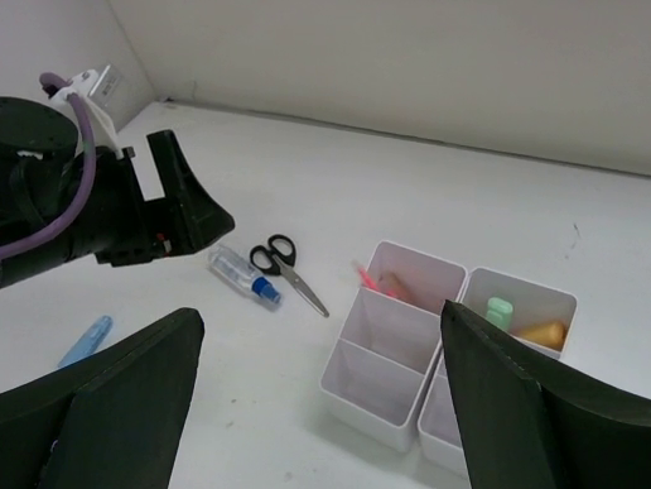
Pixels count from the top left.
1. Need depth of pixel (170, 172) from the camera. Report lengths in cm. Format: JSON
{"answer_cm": 39.7}
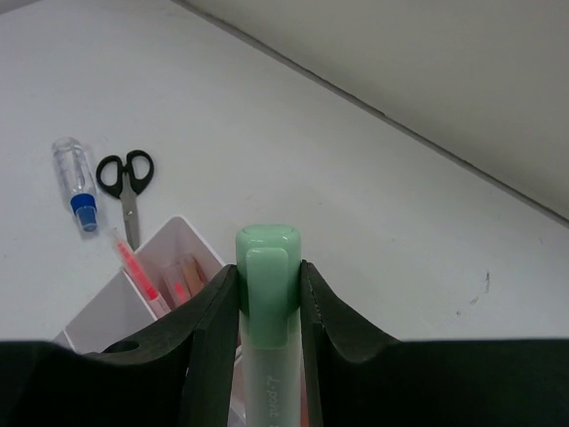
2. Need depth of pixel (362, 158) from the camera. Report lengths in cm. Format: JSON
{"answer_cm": 46.9}
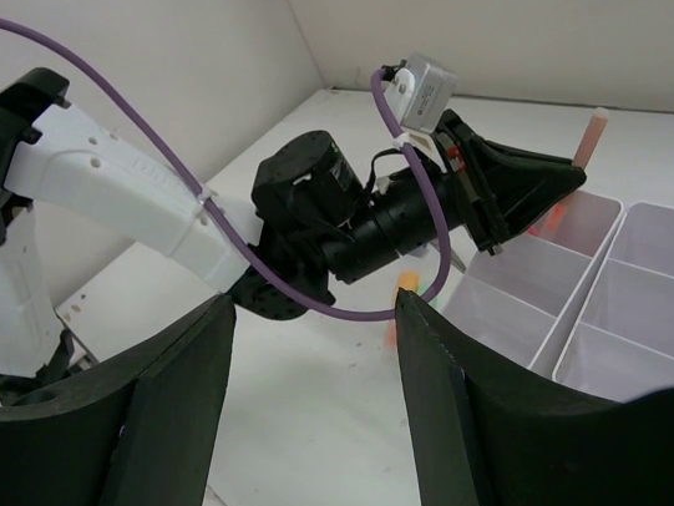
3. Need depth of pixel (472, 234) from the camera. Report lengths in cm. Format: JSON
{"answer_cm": 36.9}
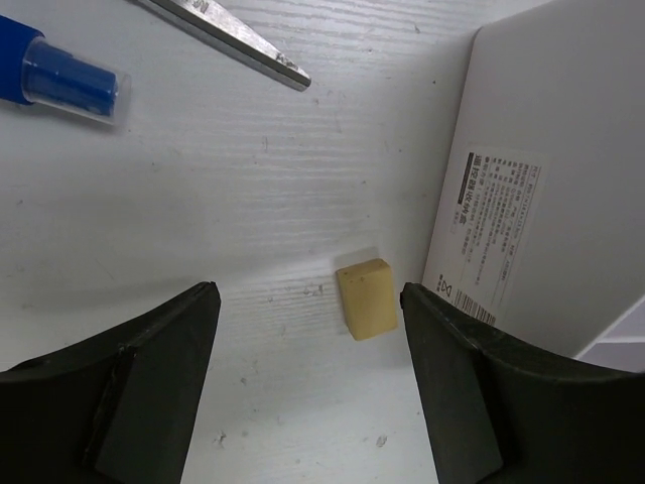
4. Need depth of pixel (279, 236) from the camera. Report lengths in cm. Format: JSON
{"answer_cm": 16.8}
